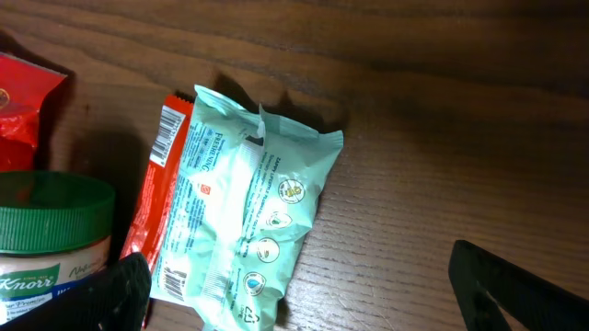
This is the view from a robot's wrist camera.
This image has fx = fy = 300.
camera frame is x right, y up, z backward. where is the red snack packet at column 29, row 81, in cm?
[-16.6, 5.3, -18.7]
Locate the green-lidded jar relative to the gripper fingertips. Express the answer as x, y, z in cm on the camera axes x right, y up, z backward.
[-12.2, 1.4, -5.9]
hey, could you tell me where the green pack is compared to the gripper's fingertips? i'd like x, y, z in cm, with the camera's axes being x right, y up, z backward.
[-1.5, 3.7, -4.7]
